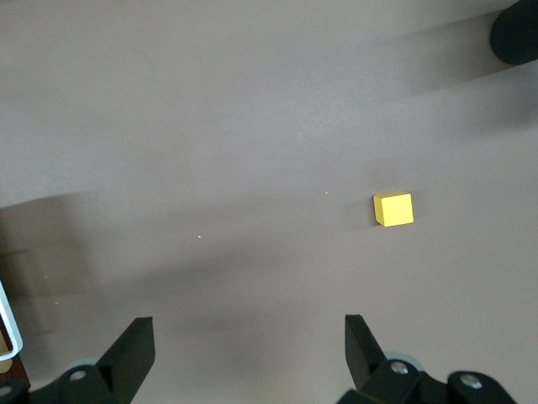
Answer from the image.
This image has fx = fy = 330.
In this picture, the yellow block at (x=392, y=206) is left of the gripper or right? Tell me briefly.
The yellow block at (x=392, y=206)? right.
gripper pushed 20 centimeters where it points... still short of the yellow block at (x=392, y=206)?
Yes
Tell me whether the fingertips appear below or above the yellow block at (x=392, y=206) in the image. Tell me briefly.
In the image, the fingertips are below the yellow block at (x=392, y=206).
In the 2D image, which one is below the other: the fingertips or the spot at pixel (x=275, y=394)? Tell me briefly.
In the 2D image, the spot at pixel (x=275, y=394) is below the fingertips.
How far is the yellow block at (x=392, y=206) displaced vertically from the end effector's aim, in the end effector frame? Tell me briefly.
Target offset 1.0 centimeters up.
